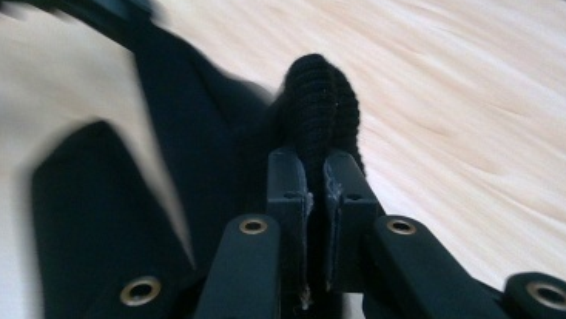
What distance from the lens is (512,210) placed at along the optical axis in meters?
0.225

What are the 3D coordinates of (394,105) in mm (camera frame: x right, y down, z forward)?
(90, -44, 276)

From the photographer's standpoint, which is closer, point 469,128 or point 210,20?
point 469,128

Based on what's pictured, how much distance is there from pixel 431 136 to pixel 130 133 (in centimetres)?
23.2

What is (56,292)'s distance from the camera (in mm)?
187

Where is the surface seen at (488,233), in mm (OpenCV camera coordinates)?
(130, 47, 215)

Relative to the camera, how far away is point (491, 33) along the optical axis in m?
0.331

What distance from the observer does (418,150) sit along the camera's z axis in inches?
9.89

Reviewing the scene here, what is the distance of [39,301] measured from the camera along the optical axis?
0.613 ft

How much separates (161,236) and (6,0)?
0.472ft

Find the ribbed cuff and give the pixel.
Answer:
[321,107]

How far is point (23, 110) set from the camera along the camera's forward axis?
0.885ft

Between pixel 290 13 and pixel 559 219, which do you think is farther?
pixel 290 13

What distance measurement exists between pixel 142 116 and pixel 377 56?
21.2 cm

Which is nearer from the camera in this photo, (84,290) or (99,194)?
(84,290)

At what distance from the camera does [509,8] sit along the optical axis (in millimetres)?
354

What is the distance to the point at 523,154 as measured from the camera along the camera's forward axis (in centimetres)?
25.0

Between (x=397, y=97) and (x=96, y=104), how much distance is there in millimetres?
251
